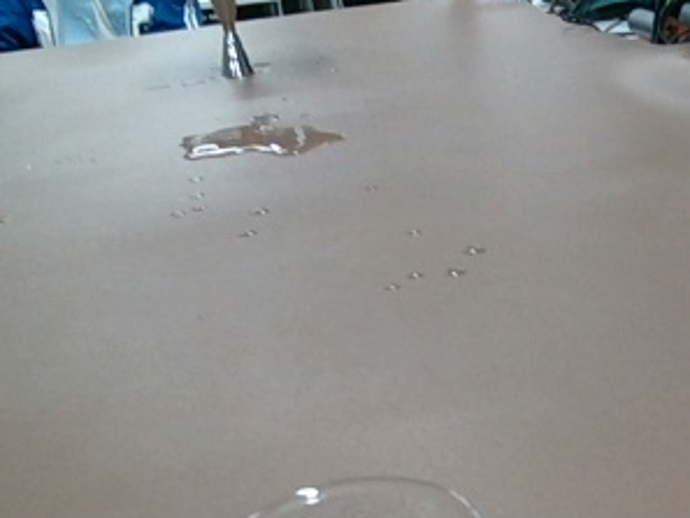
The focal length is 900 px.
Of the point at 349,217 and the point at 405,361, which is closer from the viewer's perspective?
the point at 405,361

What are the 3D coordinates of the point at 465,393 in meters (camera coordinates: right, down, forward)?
(0.044, 0.049, 0.321)

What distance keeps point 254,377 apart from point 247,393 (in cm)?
1.3

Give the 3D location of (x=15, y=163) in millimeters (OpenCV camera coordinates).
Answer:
(-270, -76, 821)

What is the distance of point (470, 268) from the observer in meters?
0.435

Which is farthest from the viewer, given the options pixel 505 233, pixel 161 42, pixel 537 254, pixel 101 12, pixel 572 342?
pixel 101 12

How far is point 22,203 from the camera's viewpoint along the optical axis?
2.272 feet

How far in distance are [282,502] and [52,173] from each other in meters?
0.555

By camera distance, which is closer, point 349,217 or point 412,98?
point 349,217

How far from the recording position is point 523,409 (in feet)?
0.994

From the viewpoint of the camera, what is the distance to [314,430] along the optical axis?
31.5 cm

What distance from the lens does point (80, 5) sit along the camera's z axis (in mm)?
2506

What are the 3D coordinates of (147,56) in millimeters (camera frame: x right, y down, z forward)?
(-285, -297, 1452)

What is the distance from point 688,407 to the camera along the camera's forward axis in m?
0.283

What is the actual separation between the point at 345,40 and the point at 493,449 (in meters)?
1.136

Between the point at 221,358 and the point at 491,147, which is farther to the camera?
the point at 491,147

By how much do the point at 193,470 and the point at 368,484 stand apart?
63 millimetres

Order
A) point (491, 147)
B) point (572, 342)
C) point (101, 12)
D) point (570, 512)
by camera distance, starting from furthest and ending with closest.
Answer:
point (101, 12) > point (491, 147) > point (572, 342) > point (570, 512)

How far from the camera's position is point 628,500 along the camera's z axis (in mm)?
244

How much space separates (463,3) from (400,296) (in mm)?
1346

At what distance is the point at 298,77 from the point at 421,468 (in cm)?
84.0

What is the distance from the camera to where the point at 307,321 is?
15.96 inches

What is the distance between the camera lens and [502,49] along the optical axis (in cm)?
107.6
